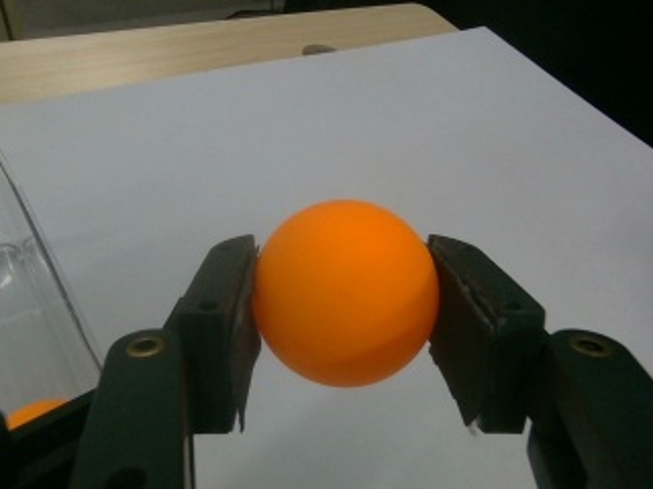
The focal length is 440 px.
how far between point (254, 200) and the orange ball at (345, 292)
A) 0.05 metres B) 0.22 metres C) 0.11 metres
B) 0.22 metres
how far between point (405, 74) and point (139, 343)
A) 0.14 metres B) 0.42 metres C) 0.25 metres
B) 0.42 metres
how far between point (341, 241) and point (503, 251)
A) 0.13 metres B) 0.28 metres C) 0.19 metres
B) 0.28 metres
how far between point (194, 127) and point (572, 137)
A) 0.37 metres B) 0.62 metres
A) 0.37 metres
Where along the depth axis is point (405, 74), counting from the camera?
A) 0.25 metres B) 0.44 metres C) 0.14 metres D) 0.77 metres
B) 0.44 metres
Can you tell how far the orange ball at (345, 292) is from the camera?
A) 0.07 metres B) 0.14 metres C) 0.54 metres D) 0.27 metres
A) 0.07 metres
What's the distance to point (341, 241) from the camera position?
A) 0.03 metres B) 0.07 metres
B) 0.07 metres
